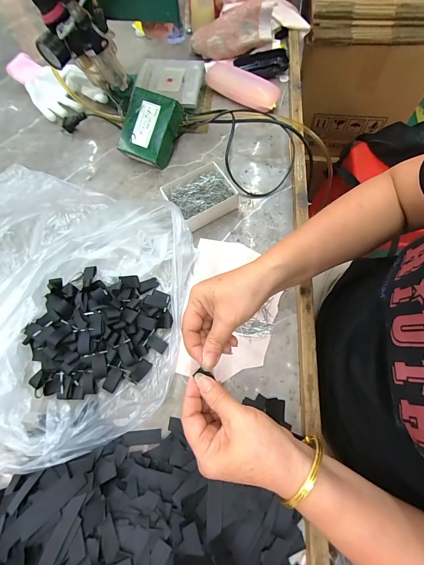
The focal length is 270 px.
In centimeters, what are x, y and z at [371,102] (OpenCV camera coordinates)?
(41.5, -46.9, 68.0)

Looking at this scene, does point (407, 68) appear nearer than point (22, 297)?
No

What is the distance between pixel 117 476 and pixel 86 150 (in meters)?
0.52

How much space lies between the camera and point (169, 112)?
0.43 meters

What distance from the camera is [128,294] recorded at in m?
0.40

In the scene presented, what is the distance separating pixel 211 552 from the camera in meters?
0.29

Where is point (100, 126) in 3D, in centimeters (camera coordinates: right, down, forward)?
(-21.7, -30.8, 53.8)

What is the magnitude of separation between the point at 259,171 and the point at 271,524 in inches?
19.39

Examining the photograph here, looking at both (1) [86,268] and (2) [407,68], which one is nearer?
(1) [86,268]

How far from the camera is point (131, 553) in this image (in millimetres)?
266

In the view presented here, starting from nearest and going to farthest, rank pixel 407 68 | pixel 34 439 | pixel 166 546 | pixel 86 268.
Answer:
pixel 166 546 < pixel 34 439 < pixel 86 268 < pixel 407 68

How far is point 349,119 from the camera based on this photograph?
73.1cm

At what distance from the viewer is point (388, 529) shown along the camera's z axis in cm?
21.5

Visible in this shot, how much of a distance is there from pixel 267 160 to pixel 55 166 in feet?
1.27

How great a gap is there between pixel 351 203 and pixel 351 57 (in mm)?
523

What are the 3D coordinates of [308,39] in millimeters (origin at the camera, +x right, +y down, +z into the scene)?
(209, -523, 562)

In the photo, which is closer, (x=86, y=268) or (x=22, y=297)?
(x=22, y=297)

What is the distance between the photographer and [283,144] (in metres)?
0.49

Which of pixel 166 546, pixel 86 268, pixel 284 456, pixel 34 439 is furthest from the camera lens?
pixel 86 268

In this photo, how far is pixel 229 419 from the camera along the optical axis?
0.24 m

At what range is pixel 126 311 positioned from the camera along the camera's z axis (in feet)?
1.22

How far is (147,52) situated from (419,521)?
2.912 ft

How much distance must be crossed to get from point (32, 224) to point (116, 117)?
0.855 feet
